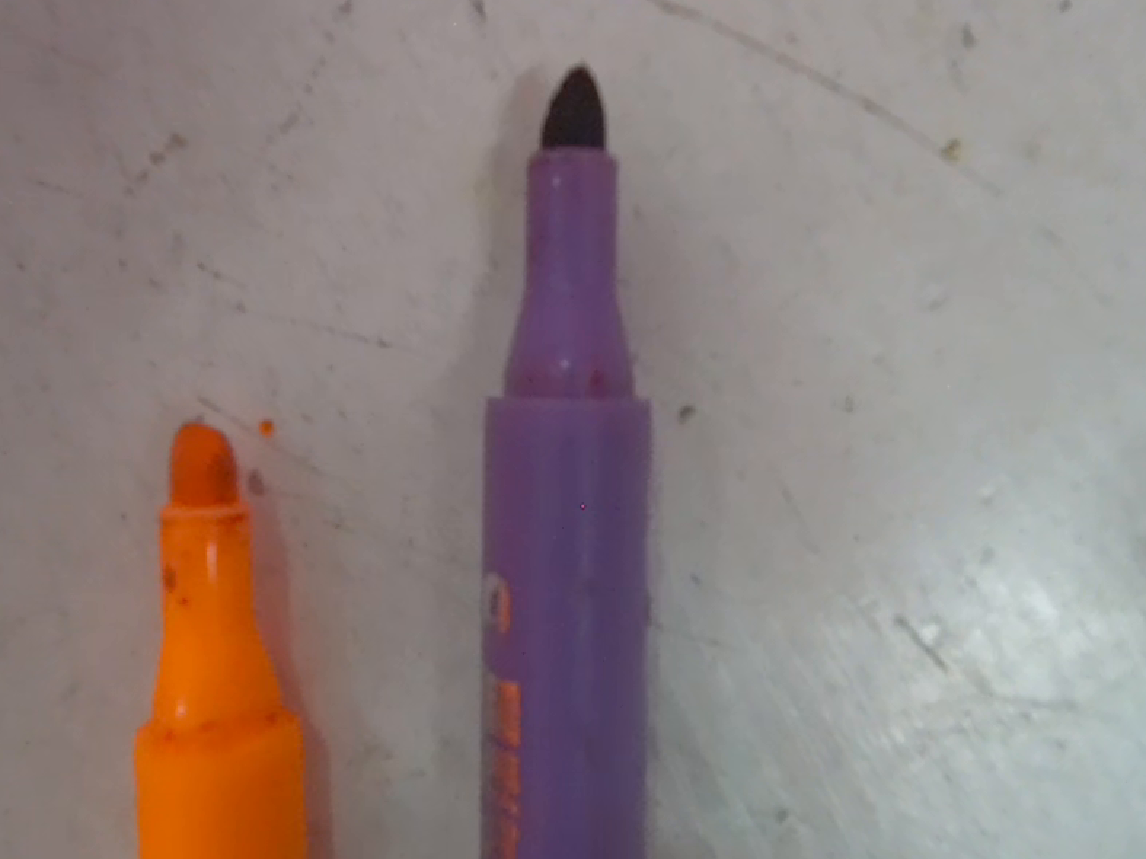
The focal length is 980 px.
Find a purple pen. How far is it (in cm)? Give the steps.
Pixel: (562, 436)
Edge pixels: (485, 710), (645, 712)
Size in pixels = √((645 − 485)² + (712 − 710)²) = 160 px
True size ≈ 1.4 cm
Distance from the camera = focal length × true size / size in pixels = 980 × 1.4 / 160 = 8.6 cm
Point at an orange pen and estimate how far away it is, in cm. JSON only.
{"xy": [223, 746], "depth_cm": 8.5}
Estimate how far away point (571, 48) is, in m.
0.090
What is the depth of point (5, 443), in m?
0.095
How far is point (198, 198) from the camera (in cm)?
9.3
